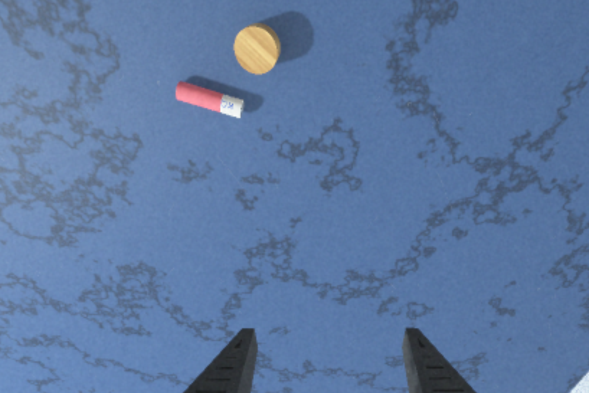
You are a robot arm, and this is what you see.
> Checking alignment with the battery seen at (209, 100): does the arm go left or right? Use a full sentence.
With respect to the fingers, the battery seen at (209, 100) is located on the left.
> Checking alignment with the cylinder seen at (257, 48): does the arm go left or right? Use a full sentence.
With respect to the fingers, the cylinder seen at (257, 48) is located on the left.
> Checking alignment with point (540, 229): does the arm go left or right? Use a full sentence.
With respect to the fingers, point (540, 229) is located on the right.
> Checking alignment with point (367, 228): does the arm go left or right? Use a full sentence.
With respect to the fingers, point (367, 228) is located on the right.
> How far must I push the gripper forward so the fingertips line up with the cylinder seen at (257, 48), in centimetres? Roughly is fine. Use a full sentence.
Along the tool axis, the cylinder seen at (257, 48) sits beyond the tool tip by 21 cm.
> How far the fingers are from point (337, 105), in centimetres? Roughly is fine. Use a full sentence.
The straight-line distance between the gripper tips and point (337, 105) is 23 cm.
